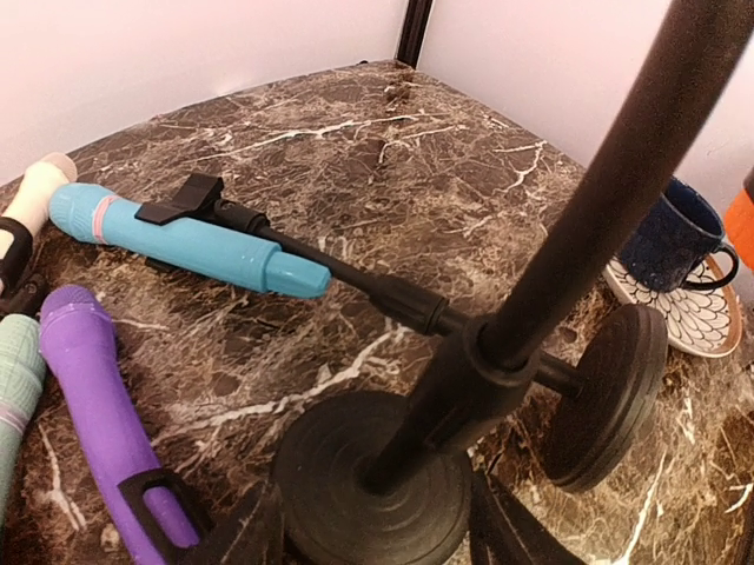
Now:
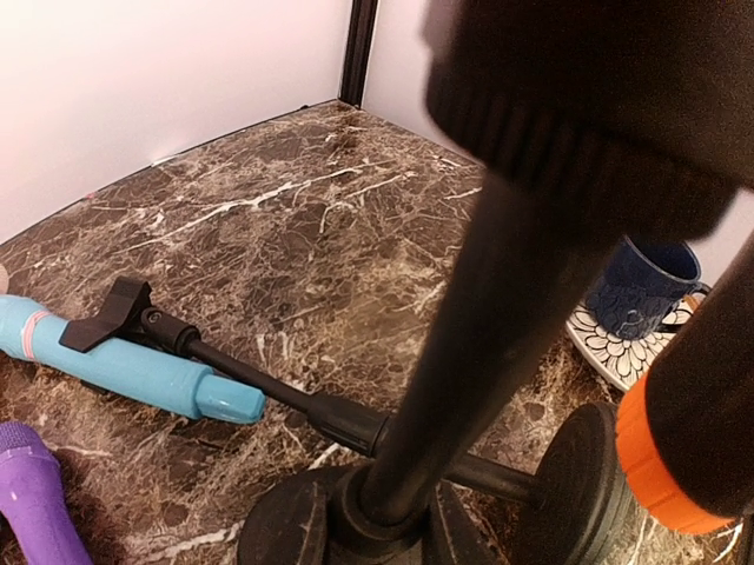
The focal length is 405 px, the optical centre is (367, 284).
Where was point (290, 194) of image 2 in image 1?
[352, 130]
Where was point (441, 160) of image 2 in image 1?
[490, 120]
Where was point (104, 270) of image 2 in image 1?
[172, 175]
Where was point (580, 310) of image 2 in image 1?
[614, 258]
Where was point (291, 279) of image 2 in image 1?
[352, 196]
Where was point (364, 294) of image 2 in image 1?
[418, 216]
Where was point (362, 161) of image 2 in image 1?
[418, 111]
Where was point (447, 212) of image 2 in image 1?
[494, 161]
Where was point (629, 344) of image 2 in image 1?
[656, 295]
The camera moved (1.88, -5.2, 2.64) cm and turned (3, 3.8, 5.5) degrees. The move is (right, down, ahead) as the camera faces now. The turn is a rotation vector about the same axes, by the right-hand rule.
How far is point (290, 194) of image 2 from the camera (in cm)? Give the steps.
Match in image 1: (352, 130)
Lens distortion: too large to triangulate
Depth ≈ 40.3 cm
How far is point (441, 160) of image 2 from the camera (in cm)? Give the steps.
Match in image 1: (490, 120)
Lens distortion: too large to triangulate
Depth ≈ 50.4 cm
